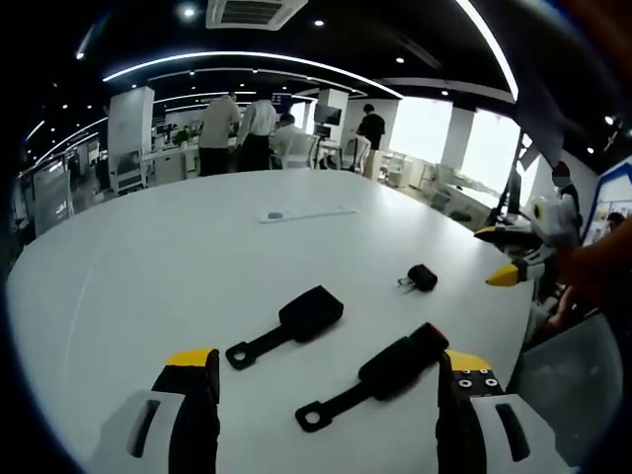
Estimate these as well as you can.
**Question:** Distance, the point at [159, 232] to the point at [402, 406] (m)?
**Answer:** Approximately 0.587 m.

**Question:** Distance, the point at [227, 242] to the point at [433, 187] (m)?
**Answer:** Approximately 2.317 m.

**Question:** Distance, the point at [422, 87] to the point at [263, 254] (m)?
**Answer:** Approximately 5.283 m.

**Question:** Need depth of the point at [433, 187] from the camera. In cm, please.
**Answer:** Approximately 207.5 cm.

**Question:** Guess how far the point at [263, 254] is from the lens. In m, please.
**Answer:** Approximately 0.384 m.

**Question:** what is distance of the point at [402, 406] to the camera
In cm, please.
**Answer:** Approximately 17.5 cm.

